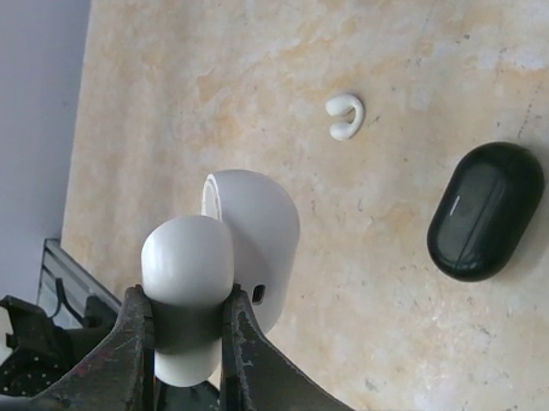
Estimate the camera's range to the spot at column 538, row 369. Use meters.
0.246
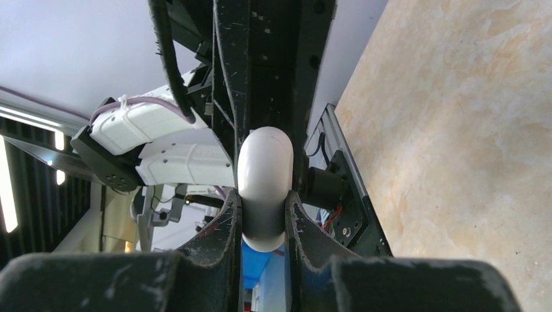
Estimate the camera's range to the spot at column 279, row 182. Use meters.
0.123
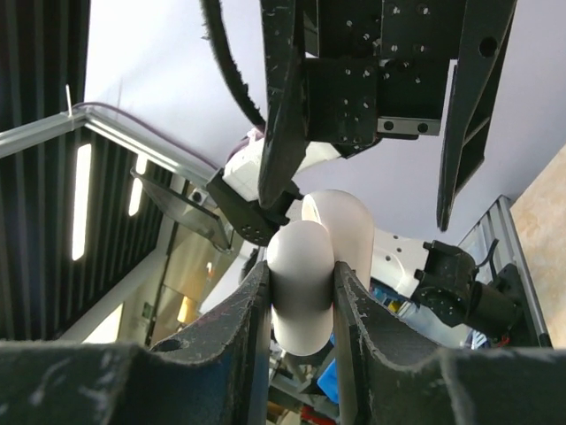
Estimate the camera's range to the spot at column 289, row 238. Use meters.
0.128
